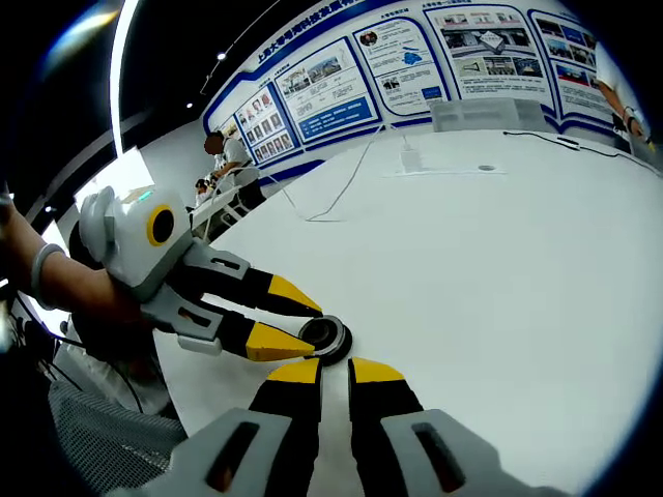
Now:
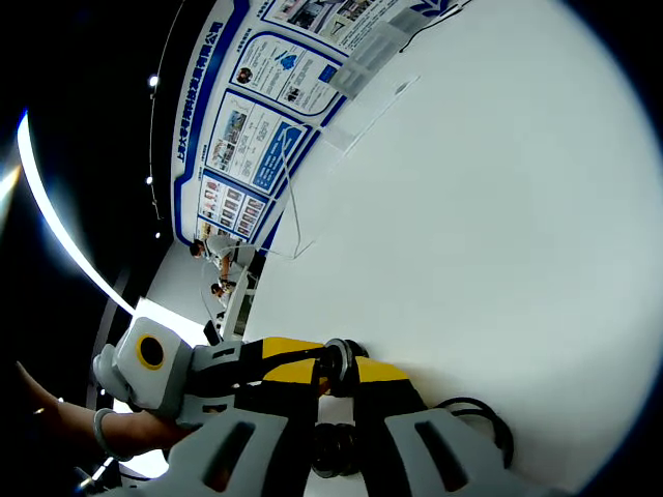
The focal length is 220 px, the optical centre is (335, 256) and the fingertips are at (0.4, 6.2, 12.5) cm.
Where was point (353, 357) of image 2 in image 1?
[345, 342]
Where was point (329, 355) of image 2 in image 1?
[324, 327]
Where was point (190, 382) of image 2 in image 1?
[173, 272]
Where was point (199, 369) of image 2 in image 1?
[190, 264]
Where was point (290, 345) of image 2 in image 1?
[296, 294]
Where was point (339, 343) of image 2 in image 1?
[338, 323]
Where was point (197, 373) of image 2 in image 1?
[186, 267]
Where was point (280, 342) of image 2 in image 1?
[287, 286]
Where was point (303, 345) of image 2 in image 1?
[306, 300]
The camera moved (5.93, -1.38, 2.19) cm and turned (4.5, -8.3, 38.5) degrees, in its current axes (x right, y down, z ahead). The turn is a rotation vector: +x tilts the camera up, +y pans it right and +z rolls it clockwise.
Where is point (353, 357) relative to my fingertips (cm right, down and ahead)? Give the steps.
Same point in image 1: (345, 342)
Lens distortion: small
Without the rotation = (345, 342) rotated by (-4.5, 8.3, -38.5) degrees = (437, 327)
Parallax in x = 437 - 353 = 84 px
Pixels from centre = 437 - 335 = 102 px
Depth = (focal length * move right - pixels from centre * move ahead) / parallax = (220 * 5.93 - 102 * 2.19) / 84 = (1304.6 - 223.38) / 84 = 1081.22 / 84 = 12.9 cm
Right of the camera: about 1.1 cm
Down from the camera: about 6.4 cm
Offset = (right, down, depth) - fingertips = (1.1, 6.4, 12.9) - (0.4, 6.2, 12.5) = (0.7, 0.2, 0.4) cm
Between the fingers? yes
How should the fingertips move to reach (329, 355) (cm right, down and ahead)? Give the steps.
Same point in image 1: (324, 327)
Lens distortion: small
Without the rotation = (324, 327) rotated by (-4.5, 8.3, -38.5) degrees = (408, 327)
Parallax in x = 408 - 329 = 79 px
Pixels from centre = 408 - 335 = 73 px
Depth = (focal length * move right - pixels from centre * move ahead) / parallax = (220 * 5.93 - 73 * 2.19) / 79 = (1304.6 - 159.87) / 79 = 1144.73 / 79 = 14.5 cm
Right of the camera: about -0.4 cm
Down from the camera: about 7.0 cm
Offset = (right, down, depth) - fingertips = (-0.4, 7.0, 14.5) - (0.4, 6.2, 12.5) = (-0.8, 0.8, 2.0) cm
Between the fingers? no
